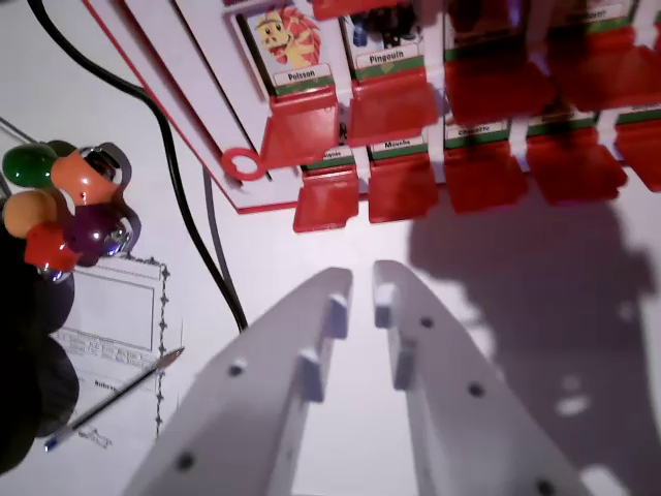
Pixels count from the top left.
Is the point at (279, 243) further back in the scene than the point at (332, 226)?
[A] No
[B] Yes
B

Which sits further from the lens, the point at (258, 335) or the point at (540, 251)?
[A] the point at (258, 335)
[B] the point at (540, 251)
B

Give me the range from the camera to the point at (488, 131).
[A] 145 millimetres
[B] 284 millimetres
A

